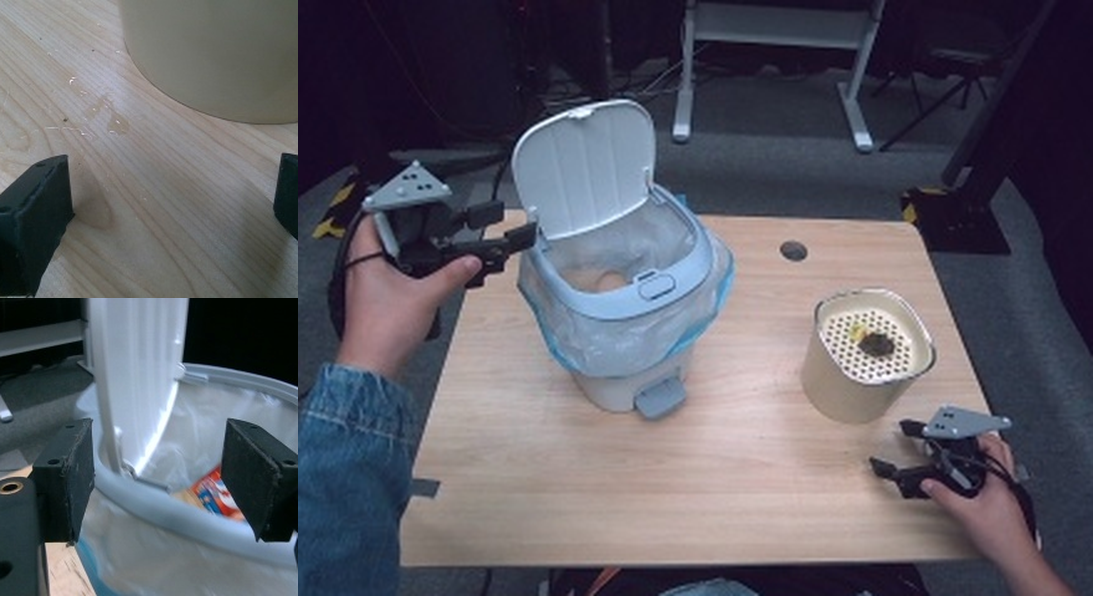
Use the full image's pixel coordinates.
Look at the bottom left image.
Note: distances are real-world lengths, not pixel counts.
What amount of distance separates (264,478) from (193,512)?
0.069 metres

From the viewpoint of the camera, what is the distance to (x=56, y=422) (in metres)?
1.678

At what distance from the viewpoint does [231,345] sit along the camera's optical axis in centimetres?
124.2

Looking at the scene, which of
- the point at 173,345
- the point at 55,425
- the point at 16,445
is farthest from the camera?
the point at 55,425

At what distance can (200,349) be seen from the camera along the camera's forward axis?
4.614ft

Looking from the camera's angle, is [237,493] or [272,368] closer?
[237,493]

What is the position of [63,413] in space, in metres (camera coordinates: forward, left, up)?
(1.768, 0.564, 0.226)

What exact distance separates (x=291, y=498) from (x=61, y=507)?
0.061 meters

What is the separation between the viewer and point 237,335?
46.90 inches

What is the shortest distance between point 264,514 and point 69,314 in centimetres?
225.4

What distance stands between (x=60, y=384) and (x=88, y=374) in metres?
0.271

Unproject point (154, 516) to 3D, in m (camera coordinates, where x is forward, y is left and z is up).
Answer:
(0.142, -0.003, -0.036)

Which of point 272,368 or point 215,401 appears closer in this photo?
point 215,401

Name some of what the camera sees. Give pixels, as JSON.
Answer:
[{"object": "wrapper", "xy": [215, 495]}]

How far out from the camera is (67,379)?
2.101m

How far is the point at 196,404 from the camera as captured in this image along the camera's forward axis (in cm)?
28.1

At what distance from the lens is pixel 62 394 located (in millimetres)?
1940

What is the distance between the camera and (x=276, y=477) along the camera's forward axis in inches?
2.77
